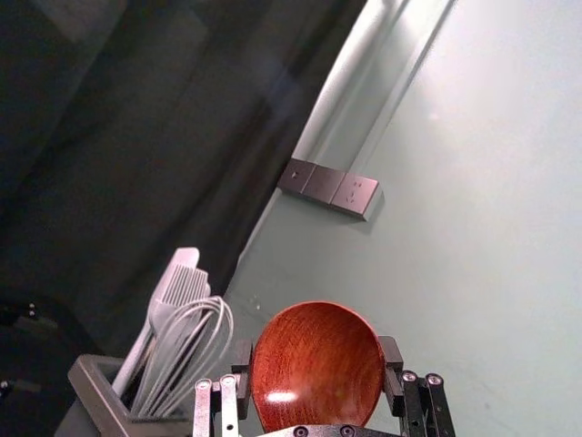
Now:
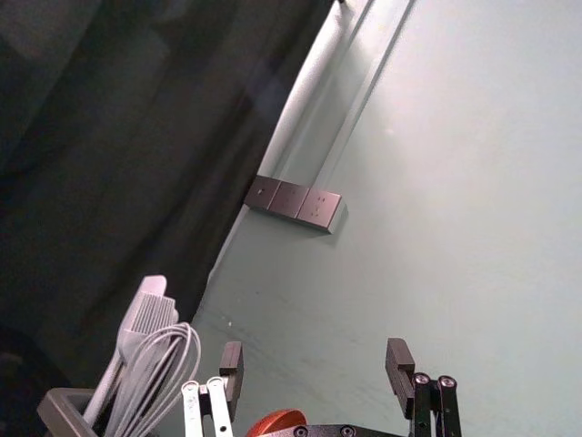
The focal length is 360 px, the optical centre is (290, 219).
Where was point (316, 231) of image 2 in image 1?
[350, 218]
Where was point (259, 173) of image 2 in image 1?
[294, 156]
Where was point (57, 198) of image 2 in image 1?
[95, 173]
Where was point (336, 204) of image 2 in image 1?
[373, 190]
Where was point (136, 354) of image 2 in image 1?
[167, 326]
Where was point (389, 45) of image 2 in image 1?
[437, 24]
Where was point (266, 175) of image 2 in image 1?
[301, 158]
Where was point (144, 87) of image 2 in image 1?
[181, 64]
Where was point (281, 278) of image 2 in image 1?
[312, 263]
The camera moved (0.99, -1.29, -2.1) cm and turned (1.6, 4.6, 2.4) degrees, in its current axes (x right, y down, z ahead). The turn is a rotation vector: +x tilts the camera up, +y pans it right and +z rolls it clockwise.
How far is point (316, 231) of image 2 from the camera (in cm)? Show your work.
Match in image 1: (350, 218)
Lens distortion: small
Corrected for the turn = (350, 218) rotated by (-1.6, -4.6, -2.4) degrees = (321, 226)
Parallax in x = 321 - 316 = 5 px, too small to triangulate
Depth by eye ≈ 85.2 cm
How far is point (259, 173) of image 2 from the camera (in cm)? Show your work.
Match in image 1: (294, 156)
Lens distortion: small
Corrected for the turn = (294, 156) rotated by (-1.6, -4.6, -2.4) degrees = (263, 167)
Parallax in y = 167 - 173 = -6 px, too small to triangulate
Depth by eye ≈ 98.0 cm
